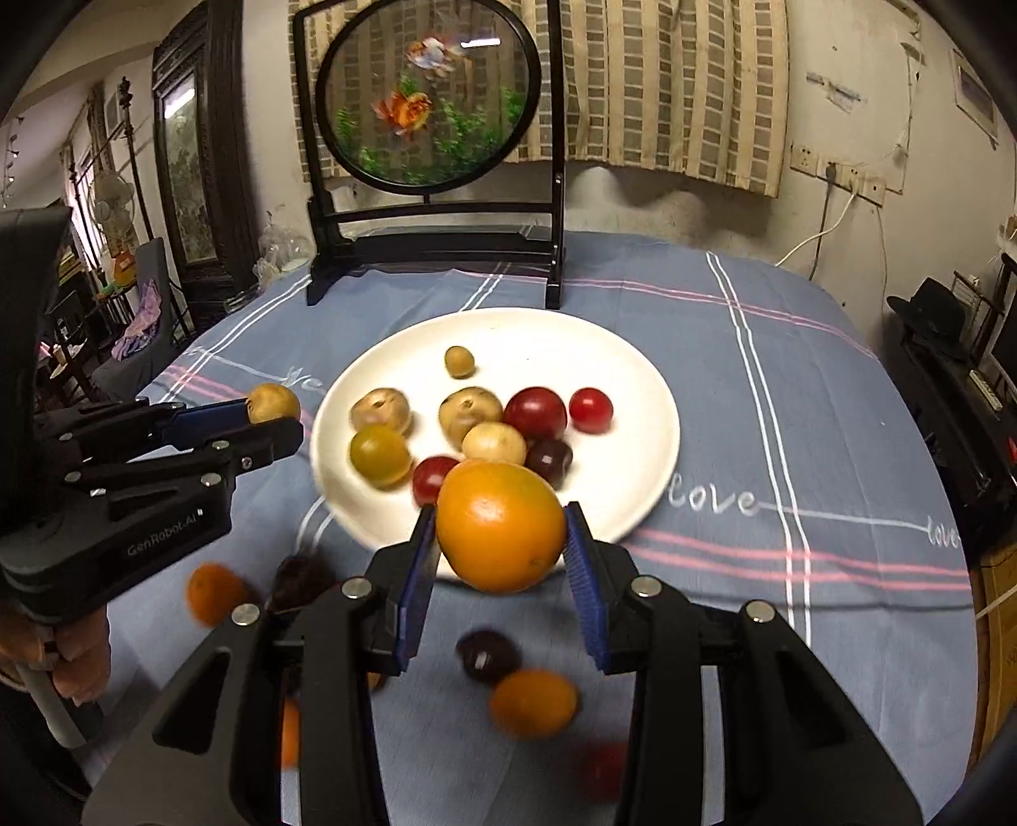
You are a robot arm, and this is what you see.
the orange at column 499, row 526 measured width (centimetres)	3.6
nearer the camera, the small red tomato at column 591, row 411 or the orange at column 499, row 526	orange
